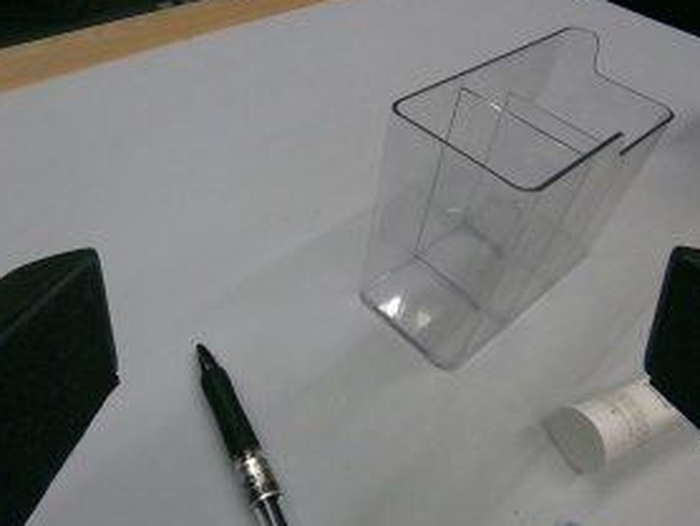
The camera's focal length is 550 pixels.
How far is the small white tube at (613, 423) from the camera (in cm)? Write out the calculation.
Actual size: about 2.2 cm
Edge pixels: (598, 397), (630, 451)
Size in the image = sqrt((630 - 598)^2 + (451 - 397)^2) = 63 px
Depth = focal length * actual size / size in the image = 550 * 2.2 / 63 = 19.2 cm
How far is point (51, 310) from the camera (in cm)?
7.0
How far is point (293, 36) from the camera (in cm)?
46.7
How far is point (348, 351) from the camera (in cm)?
24.8
